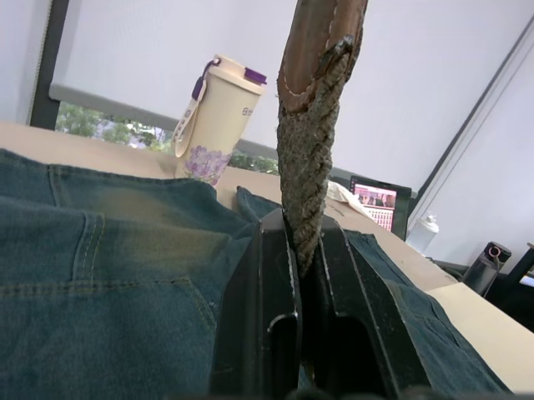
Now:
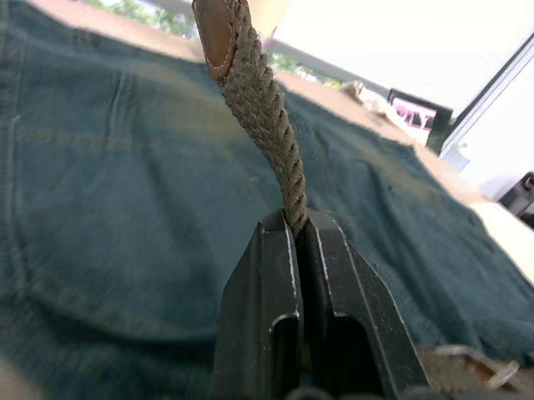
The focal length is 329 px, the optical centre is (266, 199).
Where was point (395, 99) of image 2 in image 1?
[357, 184]
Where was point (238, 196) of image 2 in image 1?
[196, 326]
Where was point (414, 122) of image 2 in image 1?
[377, 204]
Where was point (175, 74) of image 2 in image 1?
[142, 197]
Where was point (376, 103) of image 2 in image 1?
[338, 192]
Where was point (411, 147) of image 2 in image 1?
[373, 235]
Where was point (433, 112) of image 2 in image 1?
[394, 192]
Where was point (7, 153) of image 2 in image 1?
out of view
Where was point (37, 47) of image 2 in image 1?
[10, 196]
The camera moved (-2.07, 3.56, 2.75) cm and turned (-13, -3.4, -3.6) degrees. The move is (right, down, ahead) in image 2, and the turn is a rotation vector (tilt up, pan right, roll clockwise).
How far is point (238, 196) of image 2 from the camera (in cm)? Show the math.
In image 1: (196, 326)
Lens distortion: small
With the camera's turn undone = (196, 326) rotated by (13, 3.4, 3.6) degrees = (215, 241)
Disparity in y = 241 − 196 = 45 px
Pixels from centre = 241 − 199 = 42 px
Depth = (focal length × move down − pixels from centre × move ahead) ÷ disparity = (329 × 3.56 − 42 × 2.75) ÷ 45 = (1171.24 − 115.5) ÷ 45 = 1055.74 ÷ 45 = 23.5 cm
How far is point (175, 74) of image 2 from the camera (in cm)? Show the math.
In image 1: (142, 197)
Lens distortion: small
With the camera's turn undone = (142, 197) rotated by (13, 3.4, 3.6) degrees = (163, 114)
Disparity in y = 114 − 74 = 40 px
Pixels from centre = 114 − 199 = -85 px
Depth = (focal length × move down − pixels from centre × move ahead) ÷ disparity = (329 × 3.56 − (-85) × 2.75) ÷ 40 = (1171.24 − (-233.75)) ÷ 40 = 1404.99 ÷ 40 = 35.1 cm
